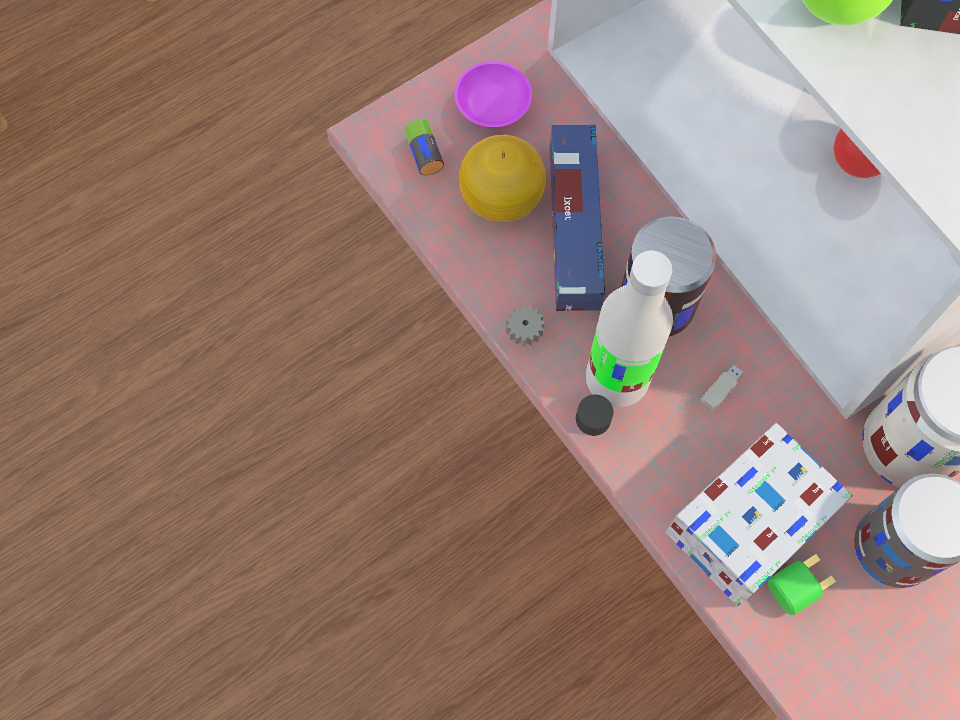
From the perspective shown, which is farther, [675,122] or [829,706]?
[675,122]

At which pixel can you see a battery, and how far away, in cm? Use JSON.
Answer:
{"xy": [424, 147], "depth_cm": 116.9}

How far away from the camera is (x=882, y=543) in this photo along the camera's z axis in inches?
38.67

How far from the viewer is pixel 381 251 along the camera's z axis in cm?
207.1

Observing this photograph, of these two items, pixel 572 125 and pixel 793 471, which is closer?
pixel 793 471

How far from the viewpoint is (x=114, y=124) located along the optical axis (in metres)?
2.163

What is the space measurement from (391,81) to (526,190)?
116.4 cm

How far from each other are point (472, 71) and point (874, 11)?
18.51 inches

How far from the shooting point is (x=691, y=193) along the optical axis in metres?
1.172

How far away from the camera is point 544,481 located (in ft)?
6.302

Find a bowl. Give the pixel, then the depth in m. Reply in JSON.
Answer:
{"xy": [493, 94], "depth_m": 1.218}

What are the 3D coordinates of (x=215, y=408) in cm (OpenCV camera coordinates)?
(-43.7, 8.0, 196.4)

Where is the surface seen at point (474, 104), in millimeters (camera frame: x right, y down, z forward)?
(-6, -261, 1213)

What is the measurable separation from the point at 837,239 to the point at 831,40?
0.315m

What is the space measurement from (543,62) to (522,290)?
26.2 cm

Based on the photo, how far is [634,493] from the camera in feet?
3.506

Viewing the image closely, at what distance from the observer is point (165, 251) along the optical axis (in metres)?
2.069

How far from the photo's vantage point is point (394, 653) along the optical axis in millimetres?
1820

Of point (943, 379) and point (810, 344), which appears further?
point (810, 344)
